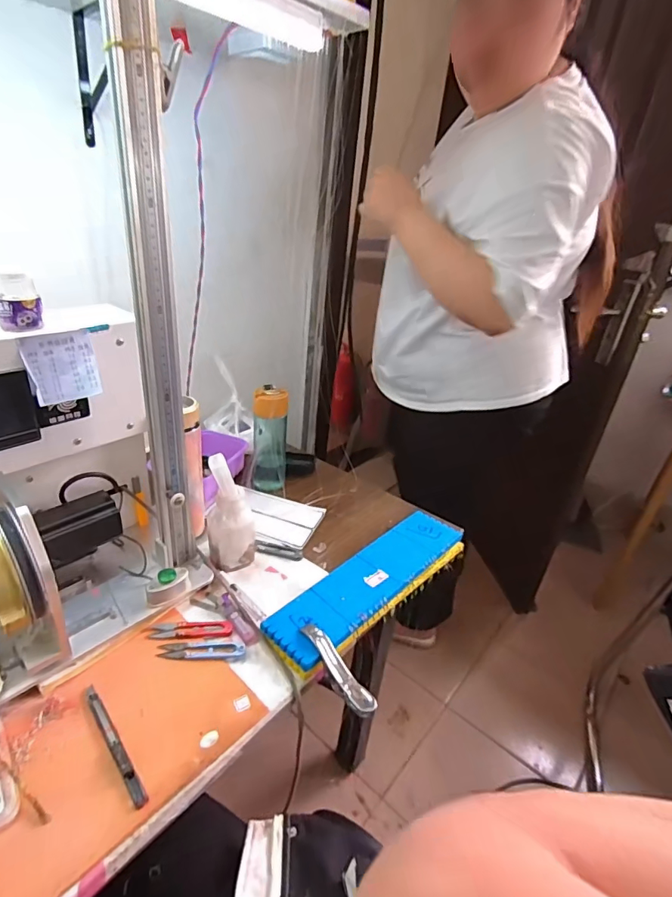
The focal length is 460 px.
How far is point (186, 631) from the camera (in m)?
0.565
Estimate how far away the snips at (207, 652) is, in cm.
54.4
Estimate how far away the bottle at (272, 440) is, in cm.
82.8
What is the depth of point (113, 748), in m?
0.448
